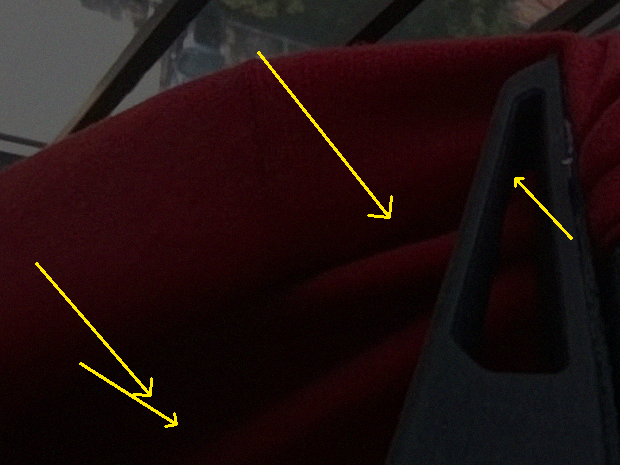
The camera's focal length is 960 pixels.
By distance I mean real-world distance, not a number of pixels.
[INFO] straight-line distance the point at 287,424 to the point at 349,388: 1.2 centimeters.
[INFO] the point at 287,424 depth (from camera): 15.6 centimeters.
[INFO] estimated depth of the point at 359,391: 15.1 centimeters.
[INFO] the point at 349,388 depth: 15.2 centimeters.
